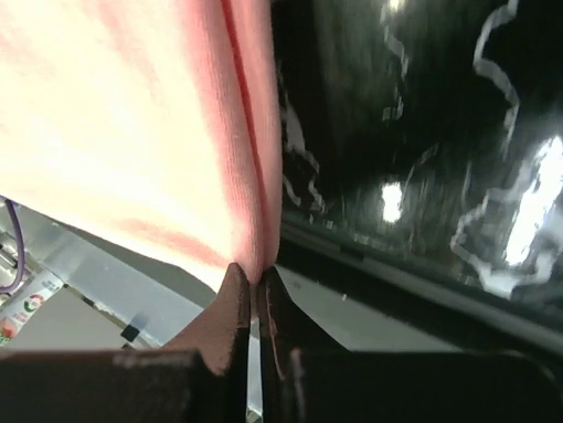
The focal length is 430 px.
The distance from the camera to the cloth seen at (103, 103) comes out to 133 millimeters.
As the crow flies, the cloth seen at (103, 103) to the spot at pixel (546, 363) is 162 millimeters.
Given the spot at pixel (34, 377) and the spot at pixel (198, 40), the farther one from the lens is the spot at pixel (198, 40).
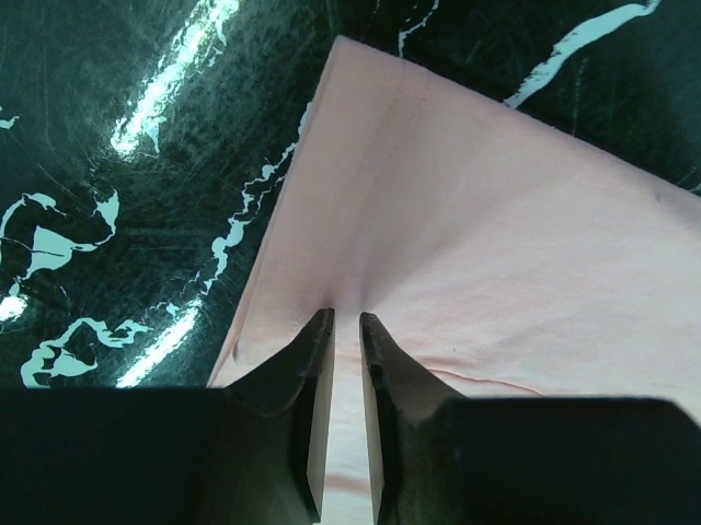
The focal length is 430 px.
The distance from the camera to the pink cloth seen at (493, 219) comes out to 144 millimeters.
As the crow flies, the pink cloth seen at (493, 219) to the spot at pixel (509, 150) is 24 millimeters.
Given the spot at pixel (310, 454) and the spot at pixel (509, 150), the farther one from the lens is the spot at pixel (509, 150).
